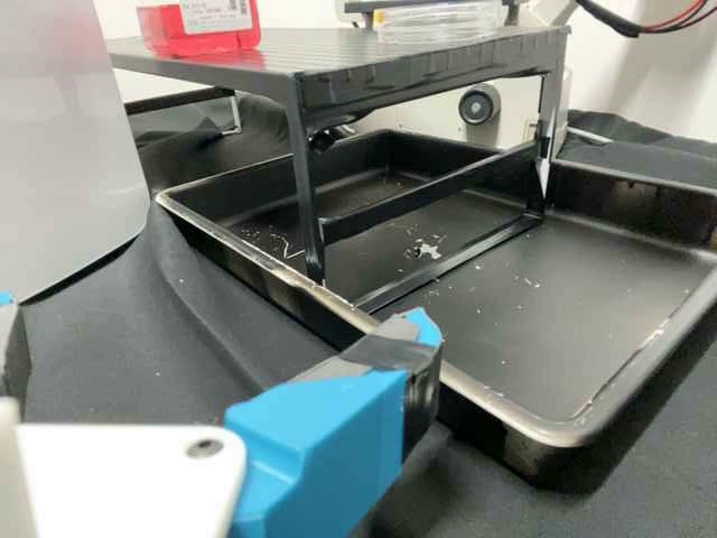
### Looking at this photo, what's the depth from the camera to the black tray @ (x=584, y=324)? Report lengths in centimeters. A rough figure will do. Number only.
30

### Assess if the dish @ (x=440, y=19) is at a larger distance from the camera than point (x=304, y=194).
Yes.

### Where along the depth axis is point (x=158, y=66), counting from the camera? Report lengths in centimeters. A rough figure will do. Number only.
36

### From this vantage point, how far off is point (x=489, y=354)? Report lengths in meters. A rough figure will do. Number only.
0.28

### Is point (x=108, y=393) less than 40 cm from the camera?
Yes.

